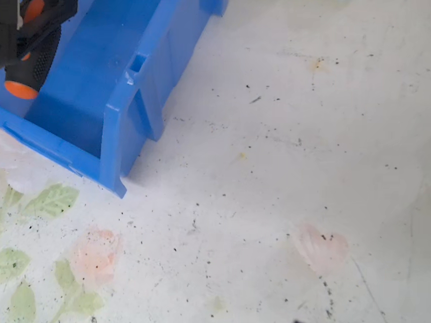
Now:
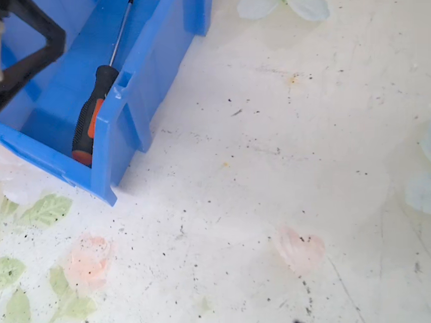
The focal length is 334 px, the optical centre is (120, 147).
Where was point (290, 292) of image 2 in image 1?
[309, 294]
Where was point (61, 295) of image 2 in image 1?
[67, 289]
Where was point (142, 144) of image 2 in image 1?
[154, 132]
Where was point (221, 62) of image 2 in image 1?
[239, 45]
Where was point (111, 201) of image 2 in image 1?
[120, 192]
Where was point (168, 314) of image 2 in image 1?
[178, 312]
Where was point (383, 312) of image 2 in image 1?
[410, 317]
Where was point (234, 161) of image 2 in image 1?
[251, 153]
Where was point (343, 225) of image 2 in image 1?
[369, 223]
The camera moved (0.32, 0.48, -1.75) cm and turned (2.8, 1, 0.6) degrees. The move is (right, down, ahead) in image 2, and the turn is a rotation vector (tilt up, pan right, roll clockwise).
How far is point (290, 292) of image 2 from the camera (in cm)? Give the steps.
Match in image 1: (309, 294)
Lens distortion: small, but non-square pixels can throw off triangulation
Depth by eye ≈ 25.6 cm
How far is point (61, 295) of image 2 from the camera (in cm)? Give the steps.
Match in image 1: (67, 289)
Lens distortion: small, but non-square pixels can throw off triangulation
Depth by eye ≈ 29.3 cm
